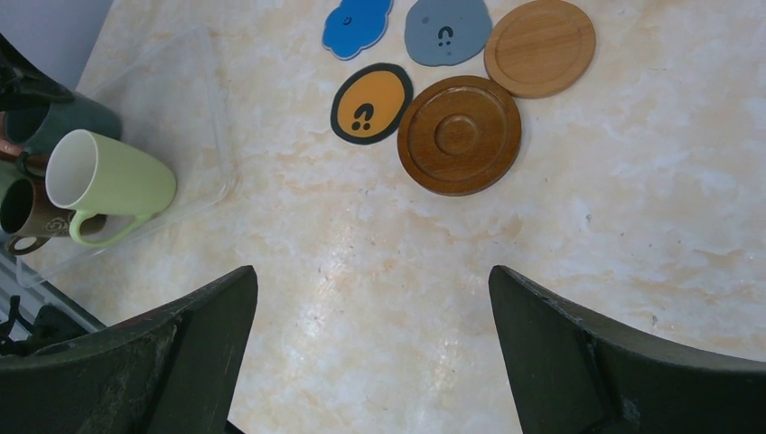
In a per-half count of items, which half's total, right or left, does the pale green cup not add to?

Right.

Suppose a grasp at the current spot misses the pale green cup. Seen from the camera, which side of the pale green cup did the empty grasp land on, left or right?

Right.

